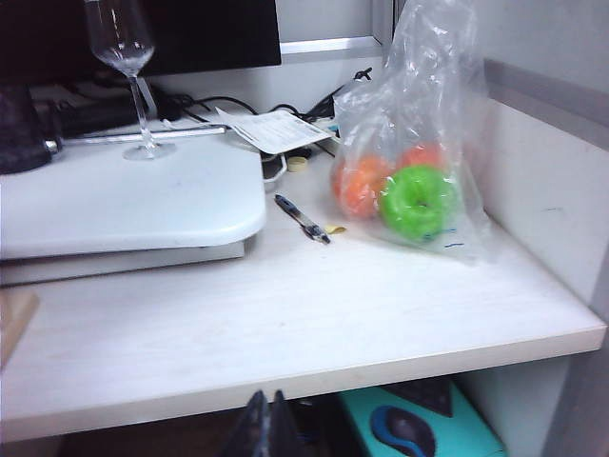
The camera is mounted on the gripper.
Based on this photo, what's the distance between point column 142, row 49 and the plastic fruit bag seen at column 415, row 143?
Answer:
36.4 cm
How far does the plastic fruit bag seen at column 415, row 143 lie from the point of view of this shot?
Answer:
44.4 cm
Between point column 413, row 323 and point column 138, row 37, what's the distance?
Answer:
47.3 cm
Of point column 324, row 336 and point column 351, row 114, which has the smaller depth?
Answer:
point column 324, row 336
